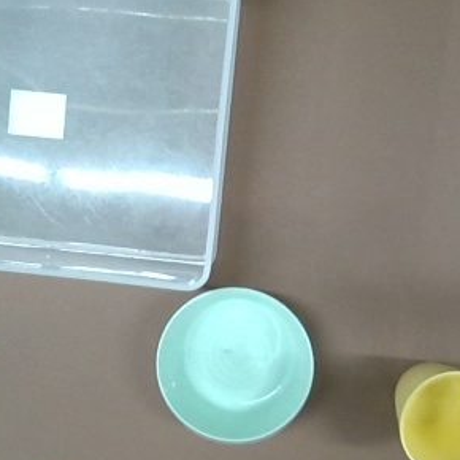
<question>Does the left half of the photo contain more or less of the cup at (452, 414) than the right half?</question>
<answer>Less.</answer>
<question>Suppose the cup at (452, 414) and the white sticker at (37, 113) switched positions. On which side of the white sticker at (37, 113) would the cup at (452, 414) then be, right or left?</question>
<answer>Left.</answer>
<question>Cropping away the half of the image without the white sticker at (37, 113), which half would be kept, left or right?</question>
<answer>Left.</answer>
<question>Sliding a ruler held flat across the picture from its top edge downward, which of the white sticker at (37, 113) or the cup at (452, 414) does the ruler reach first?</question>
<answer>The white sticker.</answer>
